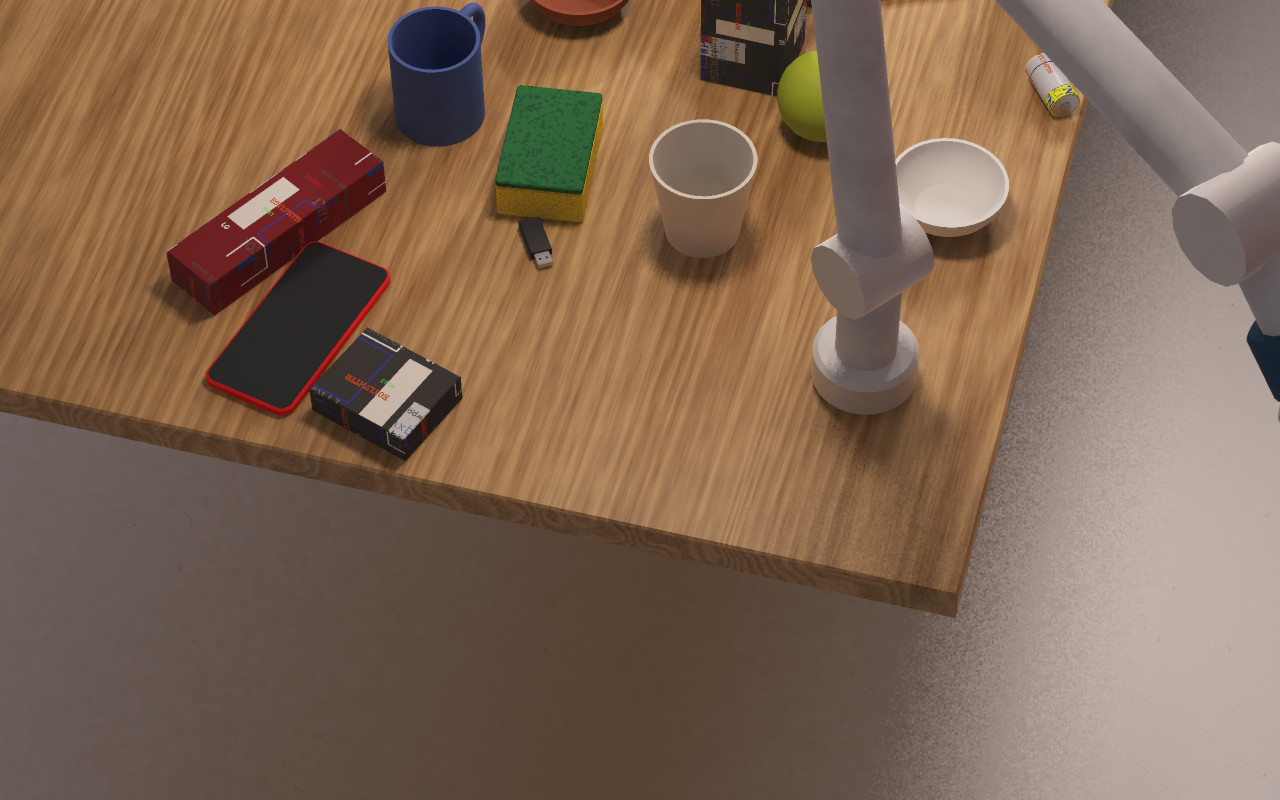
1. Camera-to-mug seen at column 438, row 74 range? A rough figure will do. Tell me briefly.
2.5 m, roughly.
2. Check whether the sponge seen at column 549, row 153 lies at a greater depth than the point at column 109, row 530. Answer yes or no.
No
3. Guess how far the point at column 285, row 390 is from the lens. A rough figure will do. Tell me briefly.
Roughly 2.4 m from the viewpoint.
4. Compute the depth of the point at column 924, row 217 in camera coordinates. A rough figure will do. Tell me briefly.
Approximately 2.5 m.
